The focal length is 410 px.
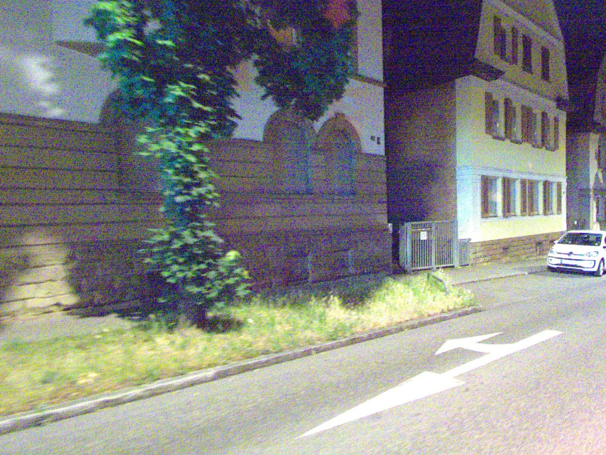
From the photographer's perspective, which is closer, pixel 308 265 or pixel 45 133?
pixel 45 133

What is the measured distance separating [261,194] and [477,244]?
30.7 feet

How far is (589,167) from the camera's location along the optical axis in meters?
22.8

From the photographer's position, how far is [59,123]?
6609 mm

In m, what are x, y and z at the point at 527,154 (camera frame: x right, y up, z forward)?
(9.73, 3.03, 17.30)

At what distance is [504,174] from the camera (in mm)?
15979

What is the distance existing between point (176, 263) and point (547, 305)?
7.00 meters

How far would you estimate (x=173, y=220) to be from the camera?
16.4ft

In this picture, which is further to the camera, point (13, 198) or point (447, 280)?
point (447, 280)

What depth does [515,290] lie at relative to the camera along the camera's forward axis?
31.8ft

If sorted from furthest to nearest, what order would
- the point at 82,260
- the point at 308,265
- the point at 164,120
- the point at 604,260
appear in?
the point at 604,260, the point at 308,265, the point at 82,260, the point at 164,120

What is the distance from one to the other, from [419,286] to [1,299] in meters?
7.44

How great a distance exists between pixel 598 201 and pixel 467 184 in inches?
559

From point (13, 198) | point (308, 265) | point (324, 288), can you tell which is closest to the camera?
point (13, 198)

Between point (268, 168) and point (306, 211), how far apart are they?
56.3 inches

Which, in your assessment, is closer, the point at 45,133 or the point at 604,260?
the point at 45,133

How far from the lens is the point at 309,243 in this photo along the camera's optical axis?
972 centimetres

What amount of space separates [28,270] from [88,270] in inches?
31.8

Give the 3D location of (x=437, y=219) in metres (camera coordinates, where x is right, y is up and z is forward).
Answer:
(4.41, 0.23, 13.18)

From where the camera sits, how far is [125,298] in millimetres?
7219

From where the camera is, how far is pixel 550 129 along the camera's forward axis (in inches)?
765

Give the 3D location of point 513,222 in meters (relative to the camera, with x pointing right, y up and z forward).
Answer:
(8.72, 0.18, 16.53)

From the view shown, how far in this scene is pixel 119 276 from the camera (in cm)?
714
